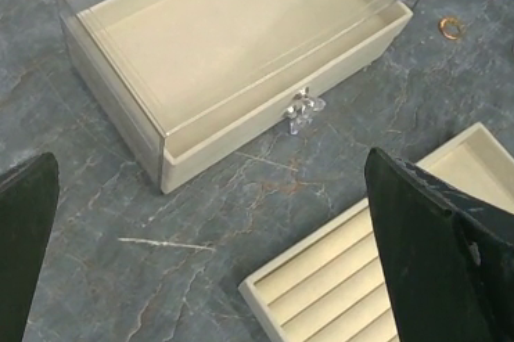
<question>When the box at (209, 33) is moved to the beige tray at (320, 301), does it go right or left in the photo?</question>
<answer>Right</answer>
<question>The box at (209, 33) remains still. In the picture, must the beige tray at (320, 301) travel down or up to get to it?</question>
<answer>Up</answer>
